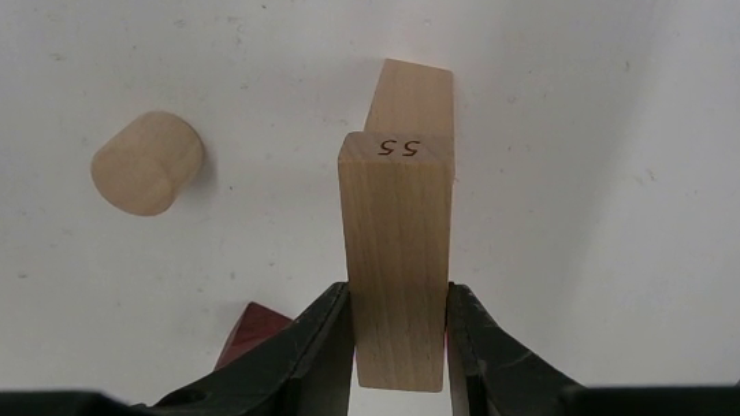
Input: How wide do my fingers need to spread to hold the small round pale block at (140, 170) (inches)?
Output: Roughly 1.5 in
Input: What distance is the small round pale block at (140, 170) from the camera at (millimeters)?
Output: Roughly 184 mm
